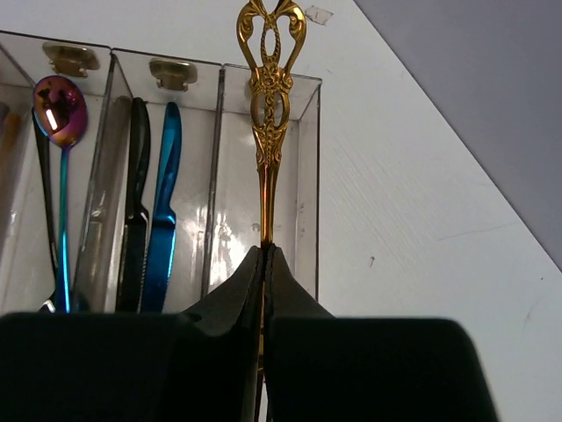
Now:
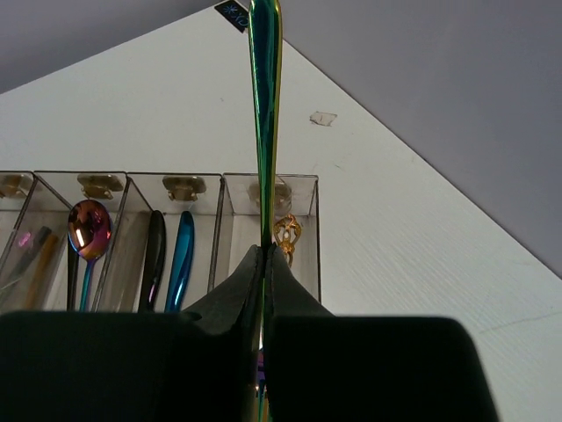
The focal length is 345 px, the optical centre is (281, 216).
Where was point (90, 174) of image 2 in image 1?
[58, 43]
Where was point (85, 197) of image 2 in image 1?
[54, 72]
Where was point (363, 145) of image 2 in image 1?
[356, 52]
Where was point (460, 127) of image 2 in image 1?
[458, 46]
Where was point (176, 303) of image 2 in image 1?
[164, 198]
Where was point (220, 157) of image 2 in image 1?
[206, 44]
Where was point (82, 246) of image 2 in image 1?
[54, 130]
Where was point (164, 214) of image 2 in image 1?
[146, 103]
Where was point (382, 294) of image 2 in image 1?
[361, 202]
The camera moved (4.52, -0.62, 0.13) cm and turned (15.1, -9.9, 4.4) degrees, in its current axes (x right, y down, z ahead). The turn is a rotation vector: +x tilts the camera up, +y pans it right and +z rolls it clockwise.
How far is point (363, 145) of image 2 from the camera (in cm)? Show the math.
Same point in image 1: (356, 52)
Lens distortion: small
Without the rotation = (356, 52) rotated by (-15.1, 9.9, -4.4) degrees = (403, 141)
Disparity in x = 403 - 363 = 40 px
Pixels from centre = 403 - 281 = 122 px
Depth = (focal length * move right - pixels from centre * move ahead) / disparity = (345 * 4.52 - 122 * 0.13) / 40 = (1559.4 - 15.86) / 40 = 1543.54 / 40 = 38.6 cm
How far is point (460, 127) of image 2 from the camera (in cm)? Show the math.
Same point in image 1: (458, 46)
Lens distortion: small
Without the rotation = (458, 46) rotated by (-15.1, 9.9, -4.4) degrees = (508, 122)
Disparity in x = 508 - 460 = 48 px
Pixels from centre = 508 - 281 = 227 px
Depth = (focal length * move right - pixels from centre * move ahead) / disparity = (345 * 4.52 - 227 * 0.13) / 48 = (1559.4 - 29.51) / 48 = 1529.89 / 48 = 31.9 cm
